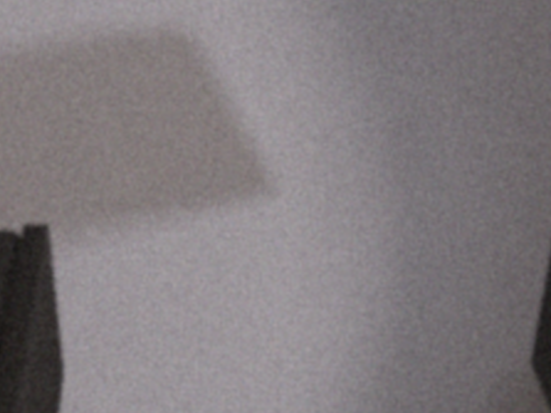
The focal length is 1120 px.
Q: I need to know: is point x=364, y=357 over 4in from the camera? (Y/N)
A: Y.
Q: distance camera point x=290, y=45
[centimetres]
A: 14.4
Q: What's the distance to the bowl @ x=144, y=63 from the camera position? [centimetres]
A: 14.1
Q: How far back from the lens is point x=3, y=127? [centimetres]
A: 13.8
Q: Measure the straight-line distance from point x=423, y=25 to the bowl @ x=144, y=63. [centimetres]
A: 3.6
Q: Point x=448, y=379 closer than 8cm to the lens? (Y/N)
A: N.
